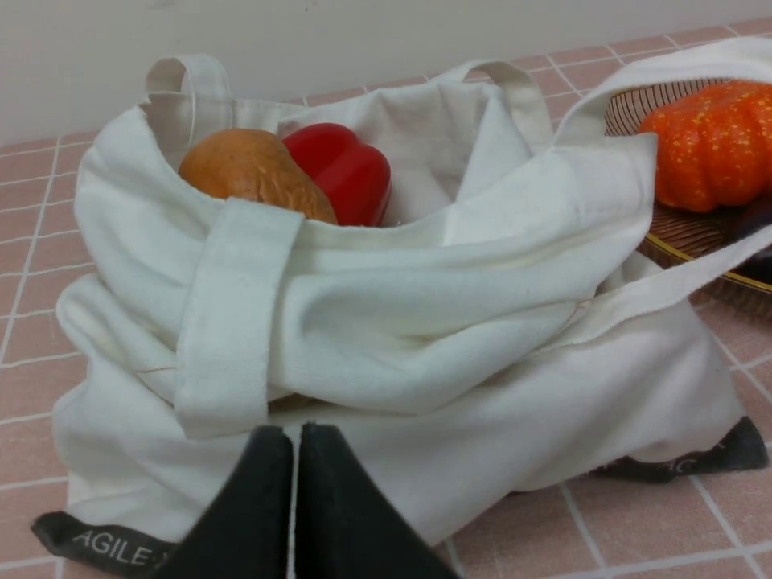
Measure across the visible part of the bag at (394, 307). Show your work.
Physical size ≈ 20.0 cm
Endpoints: (58, 318), (685, 299)
Size in pixels = √((685 - 58)² + (318 - 299)²) = 627 px
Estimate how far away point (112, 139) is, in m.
0.27
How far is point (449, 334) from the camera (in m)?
0.21
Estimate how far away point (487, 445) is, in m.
0.22
